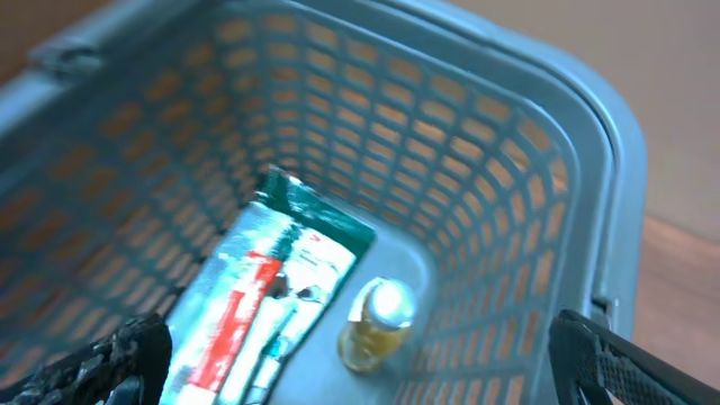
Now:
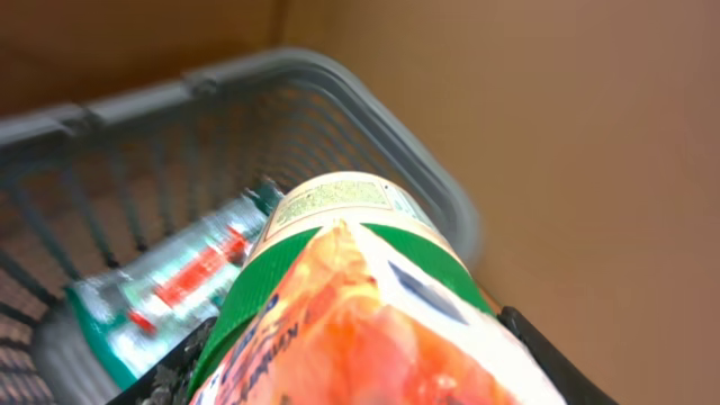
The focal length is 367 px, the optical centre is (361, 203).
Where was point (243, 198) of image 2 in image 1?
[250, 204]
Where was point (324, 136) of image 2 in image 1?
[313, 74]
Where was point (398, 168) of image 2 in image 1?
[444, 66]
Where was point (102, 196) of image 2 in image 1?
[26, 303]
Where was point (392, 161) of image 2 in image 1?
[429, 61]
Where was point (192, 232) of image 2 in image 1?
[206, 276]
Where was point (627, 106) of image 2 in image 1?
out of view
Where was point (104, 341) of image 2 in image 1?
out of view
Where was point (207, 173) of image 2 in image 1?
[180, 197]
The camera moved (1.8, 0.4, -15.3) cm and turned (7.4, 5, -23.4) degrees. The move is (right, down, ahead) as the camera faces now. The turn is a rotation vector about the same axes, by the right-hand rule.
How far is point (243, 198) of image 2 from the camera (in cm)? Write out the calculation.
Same point in image 1: (250, 204)
Lens distortion: small
With the camera's turn undone = (250, 204) rotated by (-7.4, -5, 23.4) degrees = (214, 199)
Shift in x = 214 − 243 = -29 px
Pixels from centre = 214 − 361 = -147 px
Depth = (focal length × move right − pixels from centre × move ahead) / shift = (367 × 1.8 − (-147) × (-15.3)) / (-29) = (660.6 − 2249.1) / (-29) = -1588.5 / (-29) = 54.8 cm
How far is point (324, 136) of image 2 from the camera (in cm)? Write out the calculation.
Same point in image 1: (313, 74)
Lens distortion: small
With the camera's turn undone = (313, 74) rotated by (-7.4, -5, 23.4) degrees = (328, 109)
Shift in y = 109 − 136 = -27 px
Pixels from centre = 109 − 203 = -94 px
Depth = (focal length × move down − pixels from centre × move ahead) / shift = (367 × 0.4 − (-94) × (-15.3)) / (-27) = (146.8 − 1438.2) / (-27) = -1291.4 / (-27) = 47.8 cm
